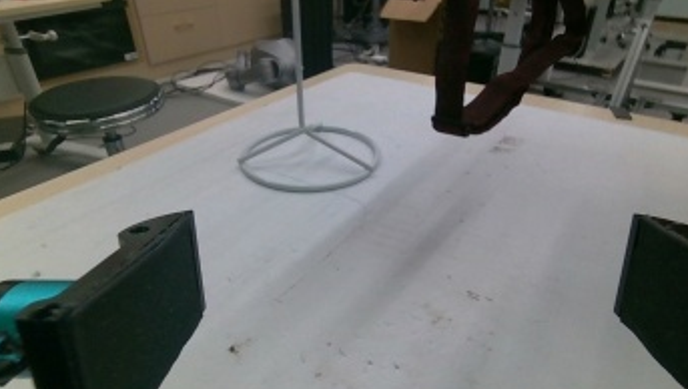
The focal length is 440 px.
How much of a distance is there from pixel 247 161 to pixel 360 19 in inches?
130.78

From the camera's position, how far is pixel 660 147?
457mm

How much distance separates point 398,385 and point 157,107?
1.154 meters

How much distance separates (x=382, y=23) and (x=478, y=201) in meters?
3.240

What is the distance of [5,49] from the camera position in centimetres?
164.6

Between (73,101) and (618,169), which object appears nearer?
(618,169)

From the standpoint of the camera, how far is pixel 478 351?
23.3 centimetres

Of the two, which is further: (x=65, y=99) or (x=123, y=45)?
(x=123, y=45)

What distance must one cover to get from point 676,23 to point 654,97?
6.528 feet

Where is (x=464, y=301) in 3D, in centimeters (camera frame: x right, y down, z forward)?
(7.5, 6.7, 26.6)

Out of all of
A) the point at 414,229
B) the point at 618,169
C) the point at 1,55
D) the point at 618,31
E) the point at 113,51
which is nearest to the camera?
the point at 414,229

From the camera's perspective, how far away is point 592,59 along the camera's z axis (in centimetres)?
275.6

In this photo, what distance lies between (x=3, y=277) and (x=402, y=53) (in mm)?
2193

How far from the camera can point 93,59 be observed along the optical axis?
2.573 meters

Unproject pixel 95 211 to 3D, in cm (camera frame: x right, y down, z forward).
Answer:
(-20.0, 1.4, 35.9)

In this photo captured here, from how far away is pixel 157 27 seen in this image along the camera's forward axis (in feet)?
8.880

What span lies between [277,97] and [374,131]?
6.75 inches

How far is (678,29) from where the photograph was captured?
10.950 feet

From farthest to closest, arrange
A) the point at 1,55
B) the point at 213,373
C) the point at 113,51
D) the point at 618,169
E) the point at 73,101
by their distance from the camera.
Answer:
the point at 113,51 > the point at 1,55 > the point at 73,101 > the point at 618,169 > the point at 213,373

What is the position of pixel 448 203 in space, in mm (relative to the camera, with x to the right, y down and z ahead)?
(88, 8, 361)

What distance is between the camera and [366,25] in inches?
136.34

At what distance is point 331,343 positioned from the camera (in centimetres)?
24.0

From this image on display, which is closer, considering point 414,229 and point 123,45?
point 414,229
